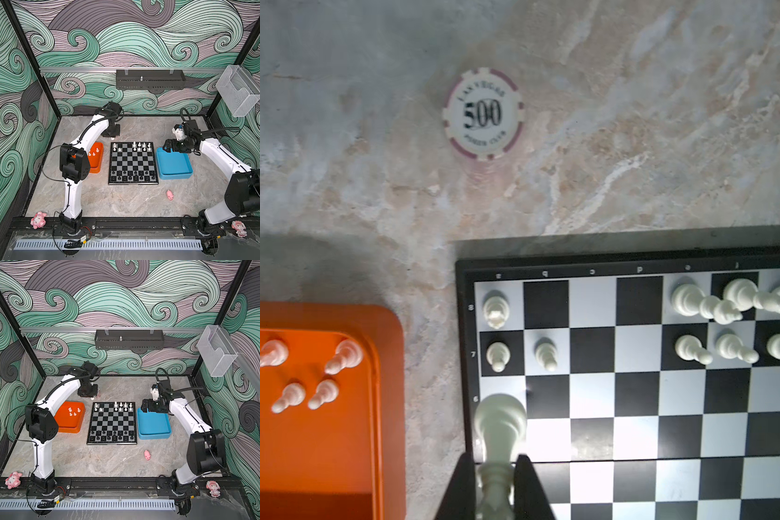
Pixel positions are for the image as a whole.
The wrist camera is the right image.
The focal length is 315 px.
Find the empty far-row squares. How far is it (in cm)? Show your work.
Location: (591, 300)
Opposite edges: (592, 278), (592, 326)
Apparent size = 326 − 278 = 48 px
True size ≈ 3.1 cm
Distance from the camera = focal length × true size / apparent size = 315 × 3.1 / 48 = 20.3 cm
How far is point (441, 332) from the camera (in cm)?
23.8
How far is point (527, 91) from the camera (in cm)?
21.3
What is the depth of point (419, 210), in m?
0.226
